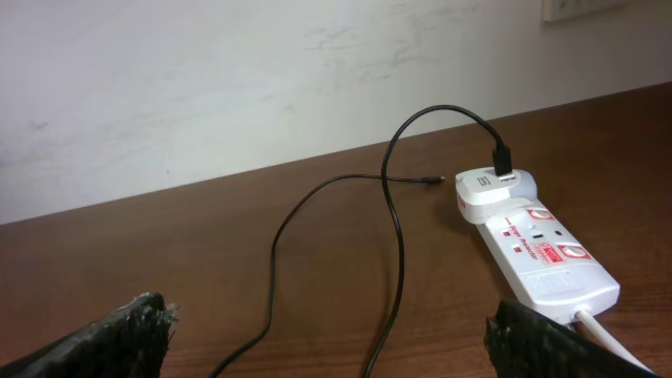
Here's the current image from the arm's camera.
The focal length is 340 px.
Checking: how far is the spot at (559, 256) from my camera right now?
Around 27.6 centimeters
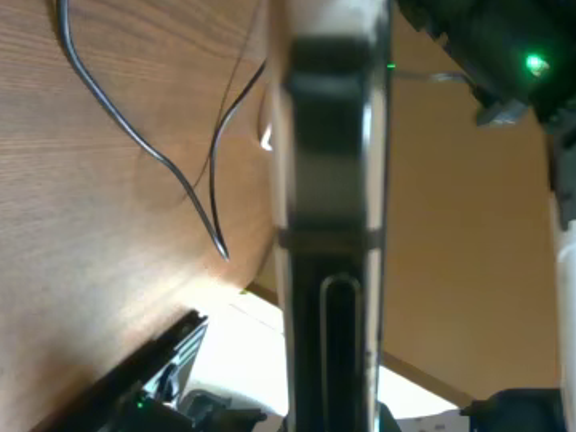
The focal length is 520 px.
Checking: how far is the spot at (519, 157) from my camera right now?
Around 82.3 centimeters
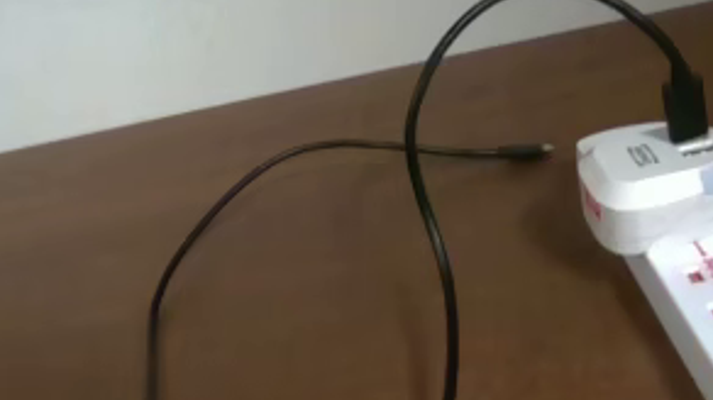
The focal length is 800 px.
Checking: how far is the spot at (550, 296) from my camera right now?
Around 37.5 centimeters
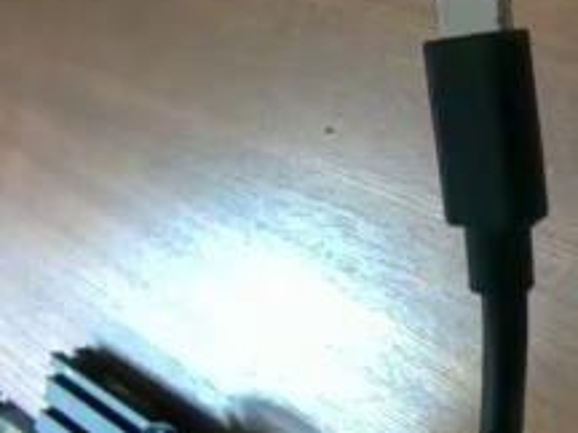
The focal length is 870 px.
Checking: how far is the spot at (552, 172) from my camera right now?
Around 32.7 centimeters
